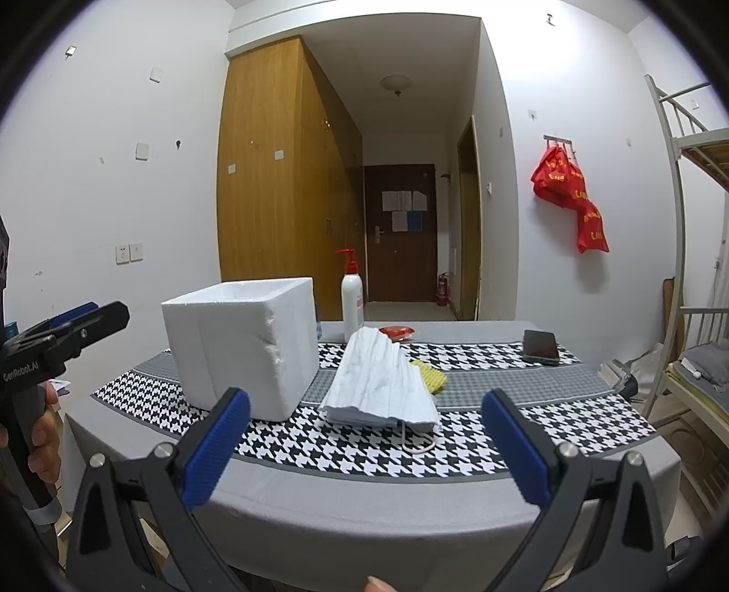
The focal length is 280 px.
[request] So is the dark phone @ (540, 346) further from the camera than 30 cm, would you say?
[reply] yes
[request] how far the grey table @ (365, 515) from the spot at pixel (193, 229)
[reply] About 175.6 cm apart.
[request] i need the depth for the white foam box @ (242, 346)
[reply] Its depth is about 30.9 cm.
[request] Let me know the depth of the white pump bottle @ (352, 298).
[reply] 57.1 cm, roughly.
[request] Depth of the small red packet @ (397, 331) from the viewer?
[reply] Estimated at 59.2 cm.
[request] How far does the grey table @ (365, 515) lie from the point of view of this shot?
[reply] Maybe 19.5 cm.
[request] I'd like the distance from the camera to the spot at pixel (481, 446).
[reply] Roughly 26.7 cm.
